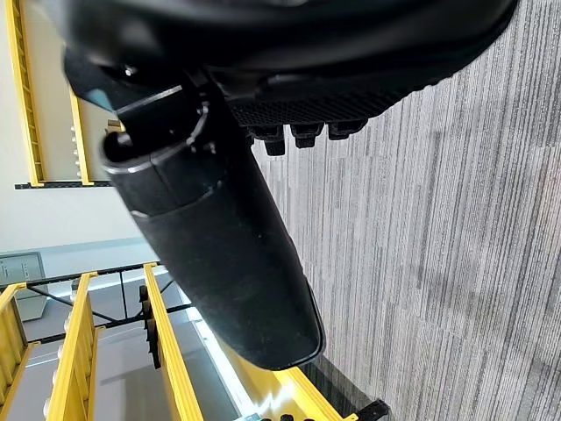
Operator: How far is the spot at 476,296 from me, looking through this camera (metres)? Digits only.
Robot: 0.601
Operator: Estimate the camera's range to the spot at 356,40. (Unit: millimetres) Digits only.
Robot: 45
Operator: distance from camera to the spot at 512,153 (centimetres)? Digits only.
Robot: 52.3
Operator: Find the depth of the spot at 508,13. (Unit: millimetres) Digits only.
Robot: 47
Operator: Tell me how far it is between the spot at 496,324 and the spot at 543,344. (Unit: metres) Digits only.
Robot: 0.080
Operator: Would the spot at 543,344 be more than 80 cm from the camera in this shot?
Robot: no
